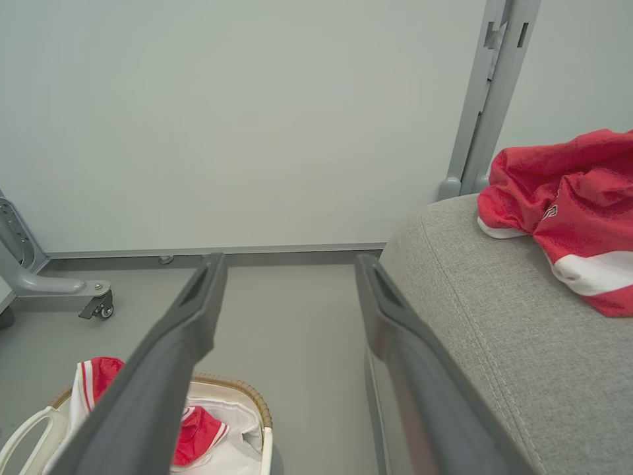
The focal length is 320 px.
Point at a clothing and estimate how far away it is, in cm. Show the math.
Location: (600, 192)
Edge pixels: (589, 133), (589, 303)
Span in pixels = 303 - 133 = 170 px
Actual span ≈ 12.4 cm
Distance from the camera = focal length × actual span / span in pixels = 320 × 12.4 / 170 = 23.3 cm
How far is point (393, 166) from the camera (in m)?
0.645
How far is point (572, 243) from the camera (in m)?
0.242
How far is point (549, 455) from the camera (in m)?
0.177
